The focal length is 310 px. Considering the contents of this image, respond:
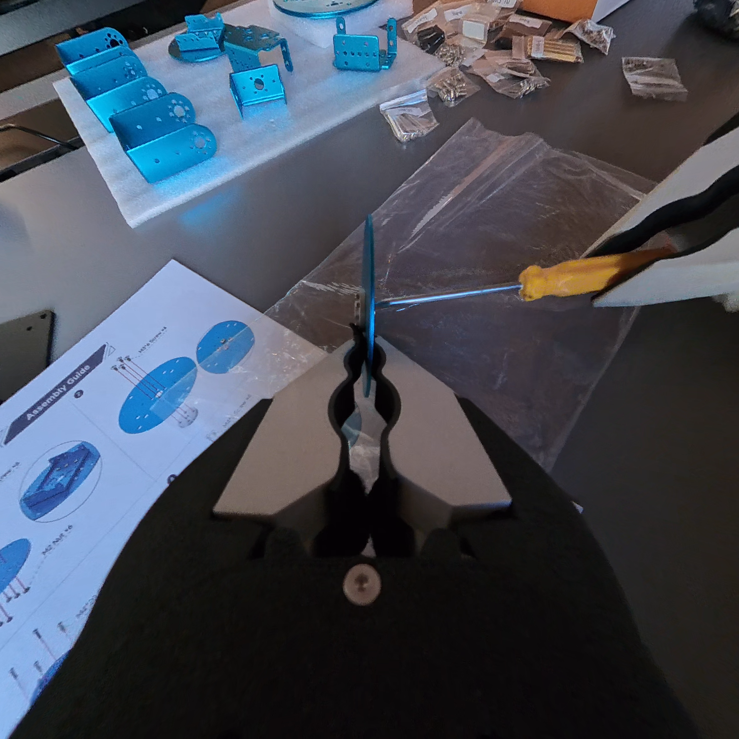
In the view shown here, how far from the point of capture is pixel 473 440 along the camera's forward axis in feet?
0.267

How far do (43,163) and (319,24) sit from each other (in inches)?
11.75

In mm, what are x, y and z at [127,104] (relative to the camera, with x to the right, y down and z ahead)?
(-218, -238, 279)

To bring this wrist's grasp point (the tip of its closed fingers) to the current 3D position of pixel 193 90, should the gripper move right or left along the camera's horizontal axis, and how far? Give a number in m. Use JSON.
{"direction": "left", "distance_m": 0.173}

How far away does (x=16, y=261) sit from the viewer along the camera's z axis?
0.769 feet

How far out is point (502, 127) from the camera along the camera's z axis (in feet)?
0.817

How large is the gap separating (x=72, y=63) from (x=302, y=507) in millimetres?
524

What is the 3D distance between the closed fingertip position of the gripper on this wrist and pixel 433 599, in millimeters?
116

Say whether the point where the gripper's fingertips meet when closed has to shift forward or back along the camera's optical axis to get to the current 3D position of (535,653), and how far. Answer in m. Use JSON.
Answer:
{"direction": "back", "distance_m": 0.110}

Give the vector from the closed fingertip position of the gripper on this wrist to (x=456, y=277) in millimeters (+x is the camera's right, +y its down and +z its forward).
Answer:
(55, -43, 42)

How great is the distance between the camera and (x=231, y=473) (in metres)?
0.072

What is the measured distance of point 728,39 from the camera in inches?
10.63

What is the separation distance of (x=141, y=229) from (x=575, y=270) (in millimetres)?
293

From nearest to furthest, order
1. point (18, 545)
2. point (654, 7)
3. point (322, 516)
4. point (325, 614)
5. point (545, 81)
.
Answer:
1. point (325, 614)
2. point (322, 516)
3. point (18, 545)
4. point (545, 81)
5. point (654, 7)

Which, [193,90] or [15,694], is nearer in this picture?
[15,694]

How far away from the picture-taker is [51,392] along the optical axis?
184 mm

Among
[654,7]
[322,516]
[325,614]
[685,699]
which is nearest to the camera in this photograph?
[325,614]

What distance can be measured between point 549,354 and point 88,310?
0.291m

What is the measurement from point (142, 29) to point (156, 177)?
1867 millimetres

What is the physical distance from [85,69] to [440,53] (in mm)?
342

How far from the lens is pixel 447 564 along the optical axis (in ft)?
0.172

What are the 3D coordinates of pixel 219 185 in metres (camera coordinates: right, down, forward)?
(-0.121, -0.149, 0.251)

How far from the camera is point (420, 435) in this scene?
0.083 m

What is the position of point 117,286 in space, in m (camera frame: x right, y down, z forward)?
(-0.175, -0.058, 0.215)

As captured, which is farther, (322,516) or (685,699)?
(685,699)

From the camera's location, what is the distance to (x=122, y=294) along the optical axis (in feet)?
0.695

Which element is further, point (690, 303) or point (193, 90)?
point (193, 90)
